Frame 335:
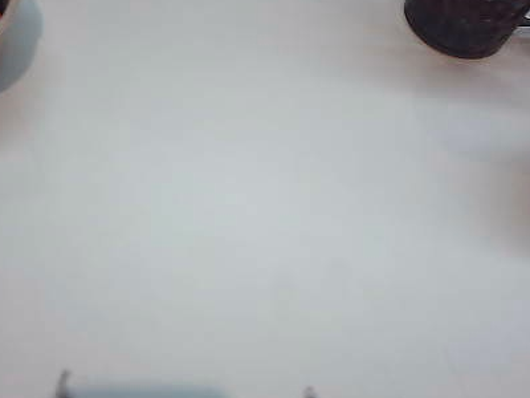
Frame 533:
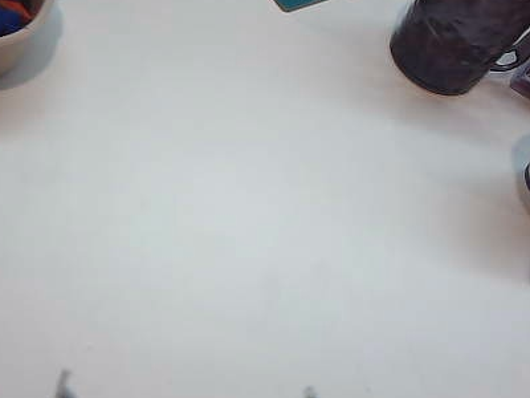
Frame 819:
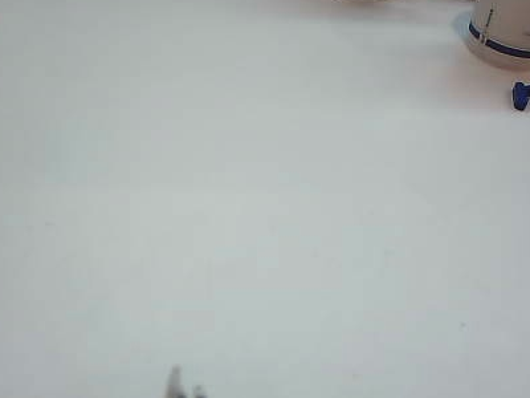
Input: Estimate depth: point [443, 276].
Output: Looks like 0.259m.
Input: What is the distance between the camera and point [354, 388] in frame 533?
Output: 0.318m, roughly.
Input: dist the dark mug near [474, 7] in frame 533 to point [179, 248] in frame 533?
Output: It comes to 0.240m.
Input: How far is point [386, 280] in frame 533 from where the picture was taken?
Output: 0.355m, roughly.
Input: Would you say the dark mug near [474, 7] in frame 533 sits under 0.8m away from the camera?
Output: yep
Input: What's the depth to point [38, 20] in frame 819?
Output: Somewhere near 0.367m.
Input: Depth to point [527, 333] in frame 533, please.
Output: Depth: 0.365m.
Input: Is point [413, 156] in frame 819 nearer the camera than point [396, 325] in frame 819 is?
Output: nope
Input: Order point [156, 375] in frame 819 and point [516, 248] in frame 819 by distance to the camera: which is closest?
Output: Point [156, 375] in frame 819 is nearer the lens.
